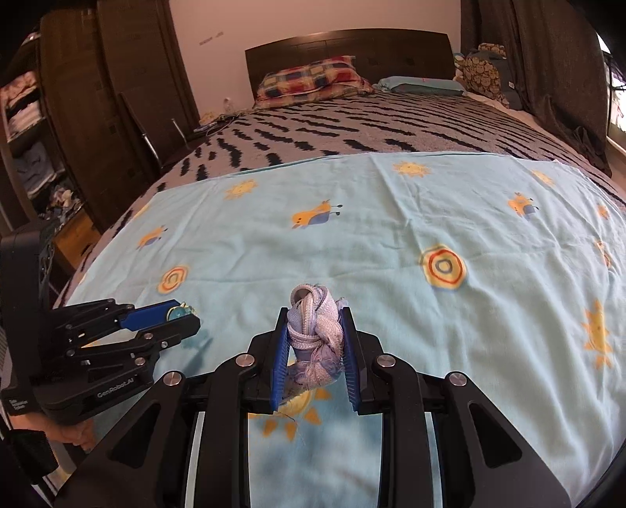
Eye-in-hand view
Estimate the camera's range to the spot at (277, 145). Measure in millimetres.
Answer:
About 584 millimetres
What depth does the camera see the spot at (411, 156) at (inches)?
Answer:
About 14.5 inches
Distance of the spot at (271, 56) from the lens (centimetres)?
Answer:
About 122.6 centimetres
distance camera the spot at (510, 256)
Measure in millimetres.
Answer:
About 172 millimetres
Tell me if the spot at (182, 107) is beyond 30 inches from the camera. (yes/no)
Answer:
Yes
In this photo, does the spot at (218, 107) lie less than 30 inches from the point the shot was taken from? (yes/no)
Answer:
No
